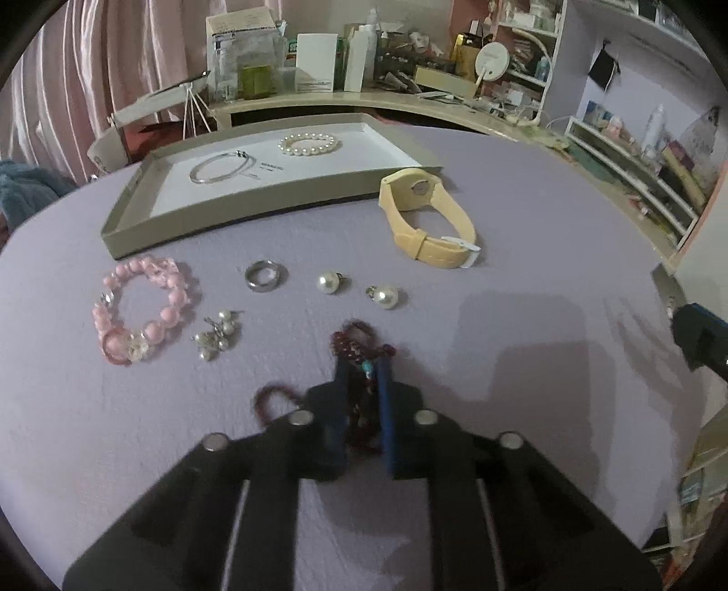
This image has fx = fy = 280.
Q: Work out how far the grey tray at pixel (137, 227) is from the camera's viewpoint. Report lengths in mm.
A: I'd say 150 mm.
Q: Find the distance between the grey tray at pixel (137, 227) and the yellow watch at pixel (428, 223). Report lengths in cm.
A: approx 22.4 cm
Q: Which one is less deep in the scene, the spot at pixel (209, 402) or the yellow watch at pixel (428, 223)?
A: the spot at pixel (209, 402)
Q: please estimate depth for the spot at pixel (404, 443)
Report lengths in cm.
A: It's roughly 7.1 cm from the lens.
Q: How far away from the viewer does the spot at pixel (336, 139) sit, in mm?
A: 297 mm or so.
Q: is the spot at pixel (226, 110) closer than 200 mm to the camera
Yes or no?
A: no
